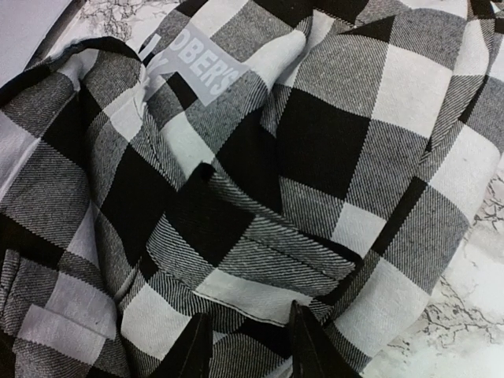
Relative to my gripper, is the cloth at (286, 151) on the left or the right?
Answer: Right.
Would moving the gripper 3 centimetres in its pointing direction leave it still before the cloth at (286, 151)?
Answer: Yes.
How far vertically does the cloth at (286, 151) sit from the gripper's forward line, in the gripper's own frame? No need to be exact.
Answer: Up by 5 centimetres.
